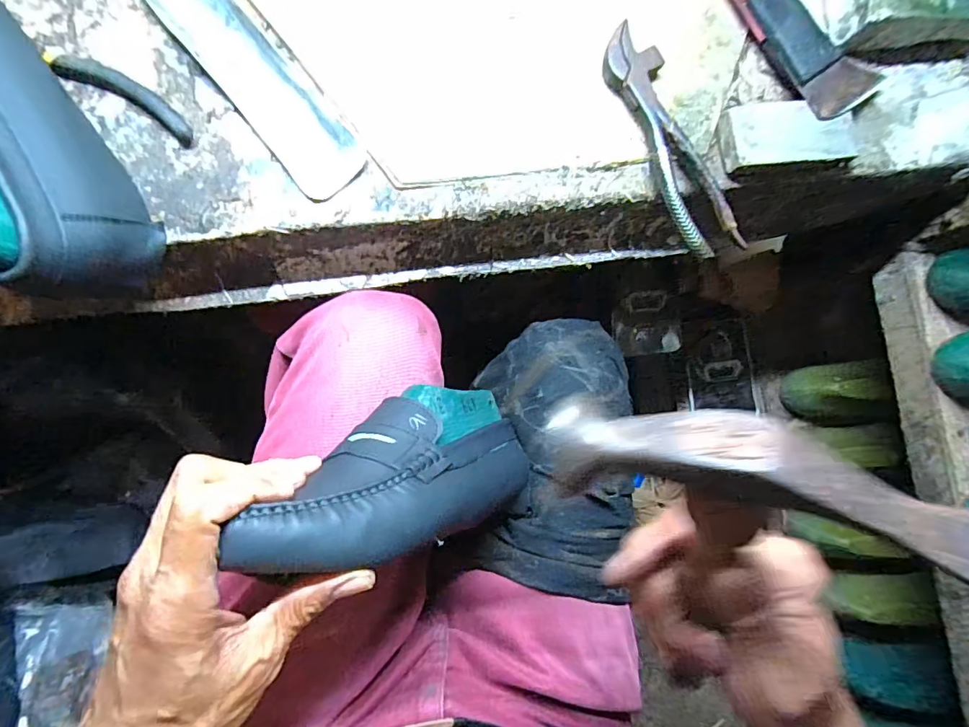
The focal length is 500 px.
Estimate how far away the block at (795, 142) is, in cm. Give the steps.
Opposite edges: (716, 138), (852, 123)
Real size ≈ 10.9 cm
Apparent size = sqrt((852 - 716)^2 + (138 - 123)^2) = 137 px
Distance from the camera = focal length * real size / apparent size = 500 * 10.9 / 137 = 39.8 cm
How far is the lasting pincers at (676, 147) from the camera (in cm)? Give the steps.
Opposite edges: (625, 19), (737, 247)
Real size ≈ 19.4 cm
Apparent size = sqrt((737 - 625)^2 + (247 - 19)^2) = 254 px
Distance from the camera = focal length * real size / apparent size = 500 * 19.4 / 254 = 38.2 cm
